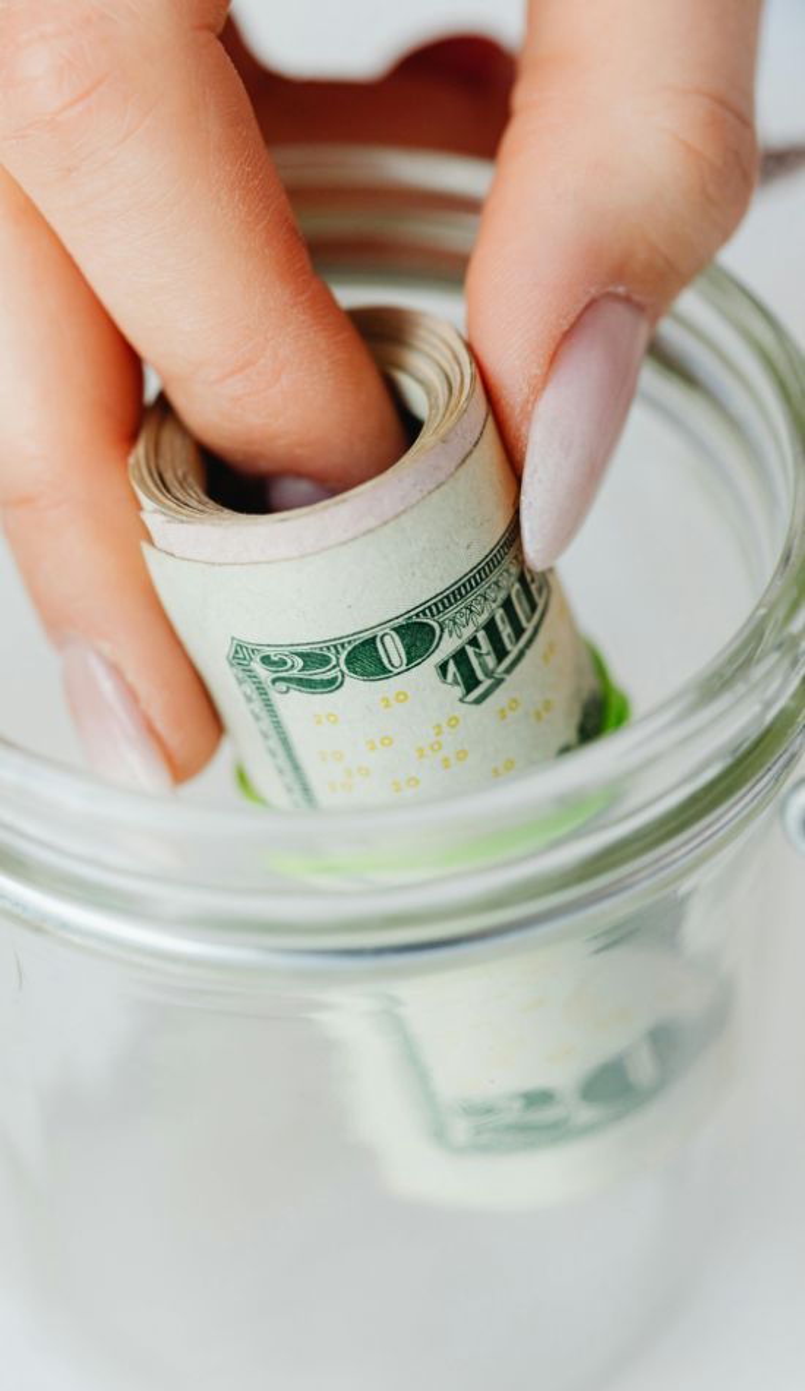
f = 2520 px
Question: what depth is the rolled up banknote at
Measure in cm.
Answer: 20.9

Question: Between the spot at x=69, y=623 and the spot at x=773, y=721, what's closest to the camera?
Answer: spot at x=773, y=721

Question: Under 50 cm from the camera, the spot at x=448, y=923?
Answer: Yes.

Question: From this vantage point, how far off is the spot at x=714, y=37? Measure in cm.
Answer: 23.9

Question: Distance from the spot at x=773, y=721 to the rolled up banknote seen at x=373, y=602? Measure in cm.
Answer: 3.6

